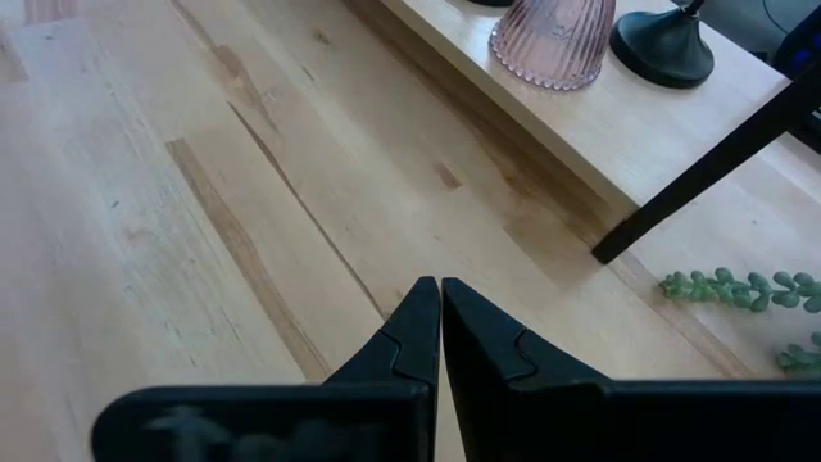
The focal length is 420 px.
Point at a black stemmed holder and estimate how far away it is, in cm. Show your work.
Location: (660, 46)
Edge pixels: (618, 57), (703, 42)
Apparent span = √((703 − 618)² + (57 − 42)²) = 86 px
Actual span ≈ 5.1 cm
Distance = focal length × actual span ÷ apparent span = 420 × 5.1 ÷ 86 = 24.9 cm
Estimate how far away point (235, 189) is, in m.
0.22
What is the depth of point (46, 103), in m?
0.23
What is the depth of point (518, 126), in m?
0.28
